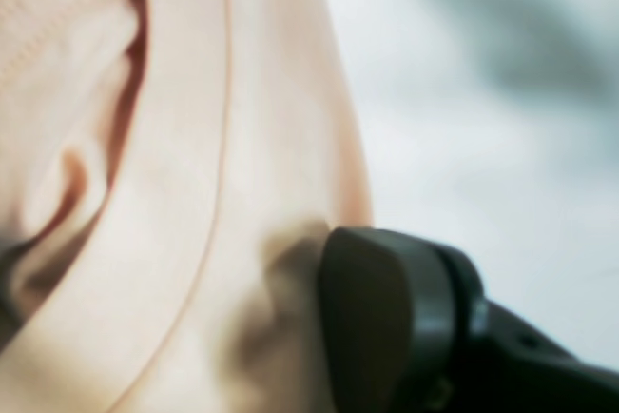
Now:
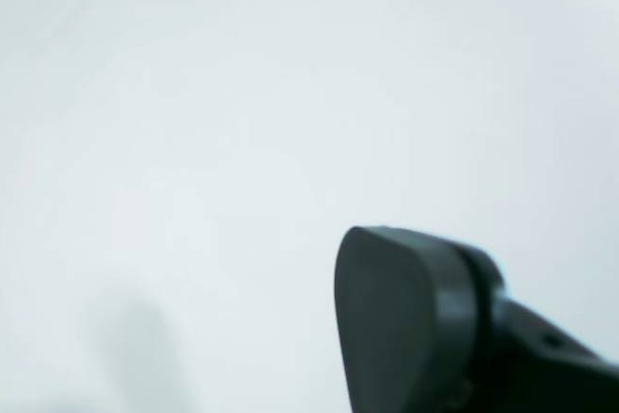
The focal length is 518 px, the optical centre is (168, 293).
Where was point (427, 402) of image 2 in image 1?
on the gripper
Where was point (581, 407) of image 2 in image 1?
on the gripper
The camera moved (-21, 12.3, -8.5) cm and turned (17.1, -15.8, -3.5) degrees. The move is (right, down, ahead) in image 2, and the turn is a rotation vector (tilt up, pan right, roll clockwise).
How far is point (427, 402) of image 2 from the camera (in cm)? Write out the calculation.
In image 1: it moves with the camera, so can't triangulate
Depth ≈ 7.2 cm
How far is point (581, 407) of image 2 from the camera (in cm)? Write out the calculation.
In image 1: it moves with the camera, so can't triangulate
Depth ≈ 5.8 cm
